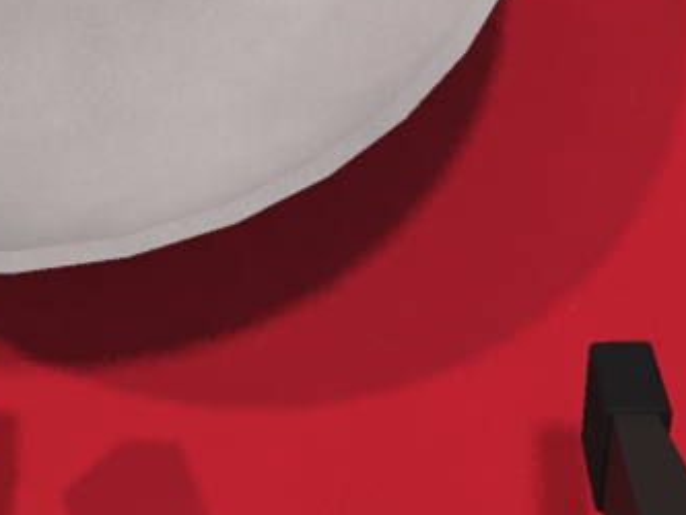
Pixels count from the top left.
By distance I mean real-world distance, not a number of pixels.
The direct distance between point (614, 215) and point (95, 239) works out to 0.11 m.
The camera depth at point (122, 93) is 0.21 m.
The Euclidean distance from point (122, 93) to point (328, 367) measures 0.06 m.
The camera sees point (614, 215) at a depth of 0.21 m.
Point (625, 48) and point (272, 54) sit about 0.08 m from each other.
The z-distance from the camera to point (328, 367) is 0.20 m.
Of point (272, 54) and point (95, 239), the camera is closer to point (95, 239).
